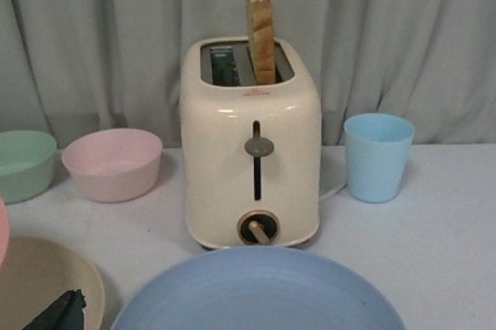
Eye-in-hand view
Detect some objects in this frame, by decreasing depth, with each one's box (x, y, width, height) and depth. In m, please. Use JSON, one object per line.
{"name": "pink bowl", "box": [62, 128, 101, 74], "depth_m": 0.667}
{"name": "blue cup", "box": [343, 113, 71, 89], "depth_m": 0.548}
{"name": "cream toaster", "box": [180, 37, 141, 211], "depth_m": 0.432}

